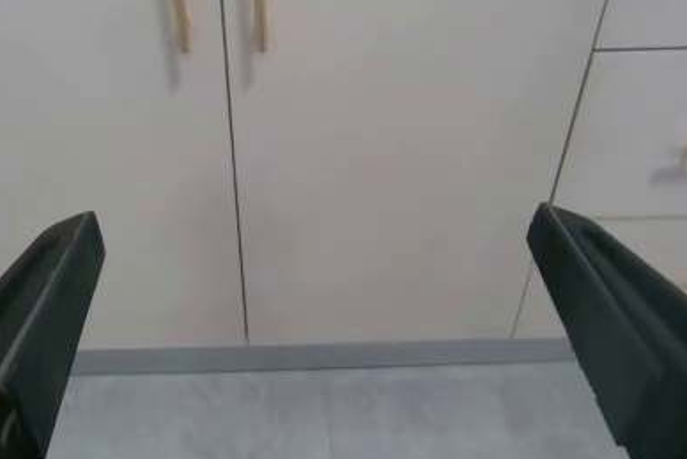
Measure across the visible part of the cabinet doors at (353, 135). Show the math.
Actual size ≈ 39.6 cm
Endpoints: (236, 135), (563, 135)
Size in the image = 563 - 236 = 327 px
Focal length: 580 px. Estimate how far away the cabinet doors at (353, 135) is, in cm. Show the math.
Distance from the camera = focal length × actual size / size in the image = 580 × 39.6 / 327 = 70.2 cm
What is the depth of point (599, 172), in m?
0.732
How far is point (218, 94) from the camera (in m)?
0.665
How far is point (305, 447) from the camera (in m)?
0.918
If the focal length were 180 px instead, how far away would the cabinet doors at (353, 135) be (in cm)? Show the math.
Distance from the camera = focal length × actual size / size in the image = 180 × 39.6 / 327 = 21.8 cm
